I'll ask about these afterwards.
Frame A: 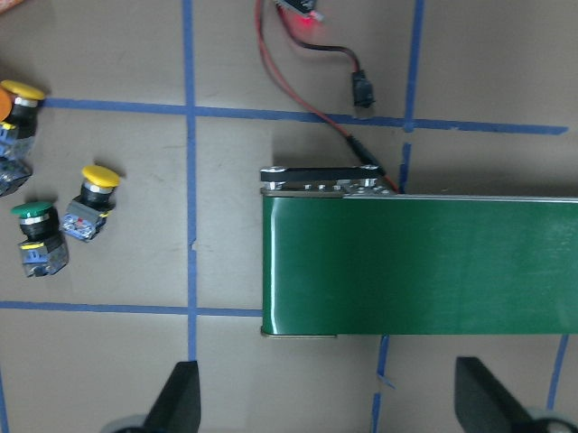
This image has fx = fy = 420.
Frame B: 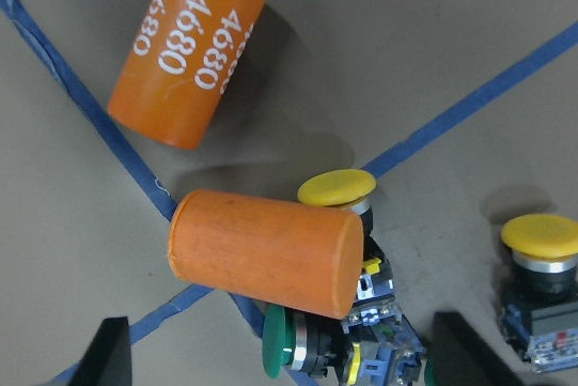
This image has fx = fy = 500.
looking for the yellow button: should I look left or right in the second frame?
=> right
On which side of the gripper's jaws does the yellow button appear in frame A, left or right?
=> left
